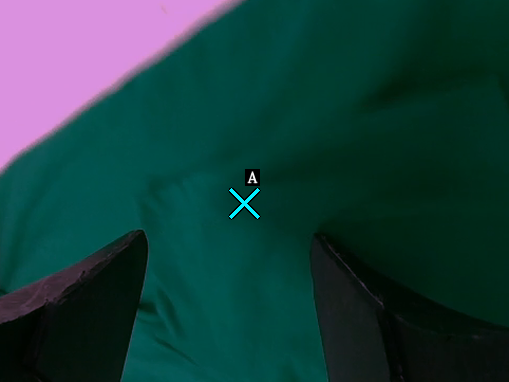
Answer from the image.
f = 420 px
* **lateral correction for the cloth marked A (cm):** right 0.6
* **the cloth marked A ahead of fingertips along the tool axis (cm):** 2.1
